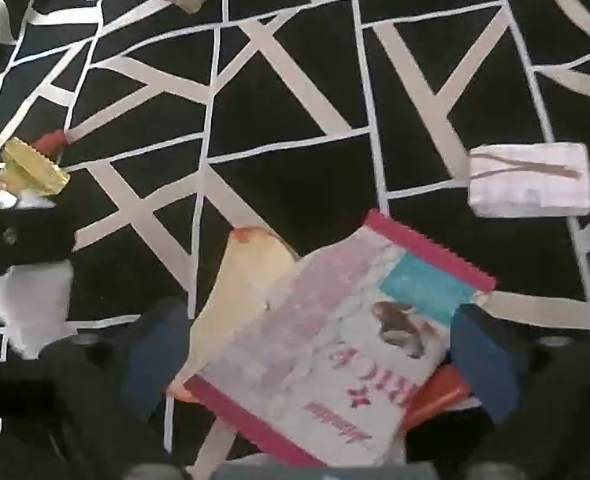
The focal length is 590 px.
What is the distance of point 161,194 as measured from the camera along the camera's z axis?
0.249 metres

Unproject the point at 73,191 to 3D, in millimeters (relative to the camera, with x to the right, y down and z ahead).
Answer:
(-105, -21, 266)

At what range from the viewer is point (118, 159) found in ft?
0.876

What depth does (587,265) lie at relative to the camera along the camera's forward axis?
17.9 cm

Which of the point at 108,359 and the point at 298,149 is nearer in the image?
the point at 108,359

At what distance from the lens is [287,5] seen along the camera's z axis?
0.953 feet

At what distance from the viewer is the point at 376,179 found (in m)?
0.222

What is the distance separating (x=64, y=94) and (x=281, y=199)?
15.9 centimetres

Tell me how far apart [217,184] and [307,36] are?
0.089 metres

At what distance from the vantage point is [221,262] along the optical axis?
0.734ft

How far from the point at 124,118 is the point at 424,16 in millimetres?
155

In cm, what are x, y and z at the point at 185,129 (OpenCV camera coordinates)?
(-5.1, -5.0, 26.4)

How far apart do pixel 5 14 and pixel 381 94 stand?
0.857 feet

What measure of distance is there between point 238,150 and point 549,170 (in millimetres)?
128

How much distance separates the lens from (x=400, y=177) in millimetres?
220

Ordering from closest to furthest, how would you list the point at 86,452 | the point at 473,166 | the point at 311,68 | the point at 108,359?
the point at 86,452, the point at 108,359, the point at 473,166, the point at 311,68

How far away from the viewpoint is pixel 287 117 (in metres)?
0.251

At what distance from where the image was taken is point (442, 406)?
0.169 m

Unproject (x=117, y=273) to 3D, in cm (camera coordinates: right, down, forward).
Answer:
(-7.3, 1.5, 23.4)

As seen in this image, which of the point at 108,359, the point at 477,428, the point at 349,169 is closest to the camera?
the point at 108,359

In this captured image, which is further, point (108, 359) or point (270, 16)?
point (270, 16)

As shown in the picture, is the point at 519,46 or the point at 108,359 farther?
the point at 519,46

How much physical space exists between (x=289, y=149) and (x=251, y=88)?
44mm
